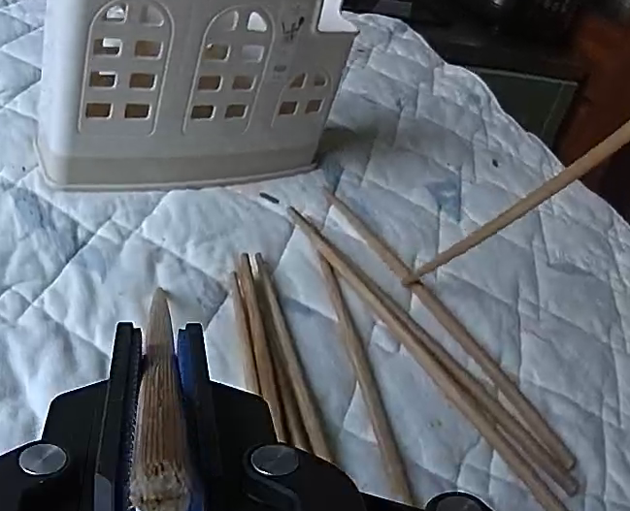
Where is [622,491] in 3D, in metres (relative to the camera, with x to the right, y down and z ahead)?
(0.181, 0.133, 0.289)

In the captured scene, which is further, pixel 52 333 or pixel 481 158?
pixel 481 158

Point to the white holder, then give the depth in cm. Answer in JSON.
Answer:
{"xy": [191, 69], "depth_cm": 31.0}

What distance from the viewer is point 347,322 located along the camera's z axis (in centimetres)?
31.5

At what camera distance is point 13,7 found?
1.628ft

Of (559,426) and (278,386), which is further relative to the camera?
(559,426)

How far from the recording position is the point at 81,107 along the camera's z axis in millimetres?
296

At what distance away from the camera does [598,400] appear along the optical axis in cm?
33.8

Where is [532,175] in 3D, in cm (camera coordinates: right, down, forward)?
(20.9, -6.9, 54.0)

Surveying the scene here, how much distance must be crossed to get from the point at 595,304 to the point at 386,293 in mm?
186

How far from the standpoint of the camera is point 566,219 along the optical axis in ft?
1.633

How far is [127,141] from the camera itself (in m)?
0.323

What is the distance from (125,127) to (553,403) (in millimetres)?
294

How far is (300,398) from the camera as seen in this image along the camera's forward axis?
0.878 ft

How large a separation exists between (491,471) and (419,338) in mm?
84

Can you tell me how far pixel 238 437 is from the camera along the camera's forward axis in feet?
0.301

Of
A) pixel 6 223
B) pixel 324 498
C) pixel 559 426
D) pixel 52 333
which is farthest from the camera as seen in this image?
pixel 559 426

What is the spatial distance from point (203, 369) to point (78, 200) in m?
0.251
